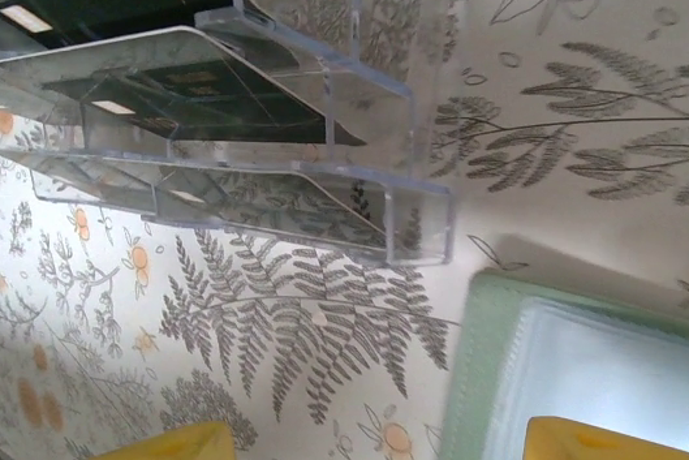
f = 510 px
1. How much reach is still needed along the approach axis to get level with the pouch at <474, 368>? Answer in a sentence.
The forward offset of the pouch at <474, 368> from the gripper's fingertips along the gripper's pointing direction is 5.0 centimeters.
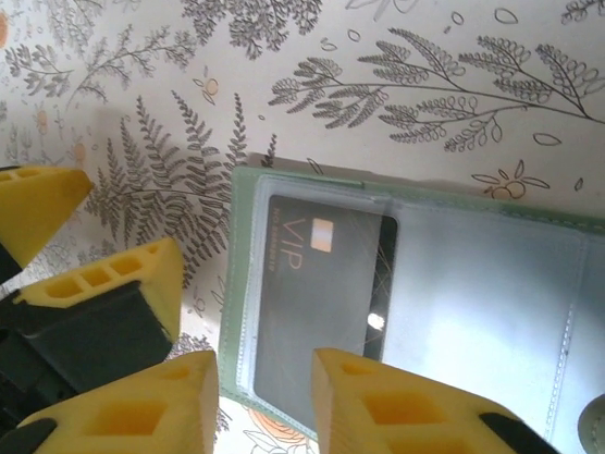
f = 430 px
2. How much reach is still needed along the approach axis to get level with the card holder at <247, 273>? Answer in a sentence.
The forward offset of the card holder at <247, 273> from the gripper's fingertips along the gripper's pointing direction is 8.9 centimeters.
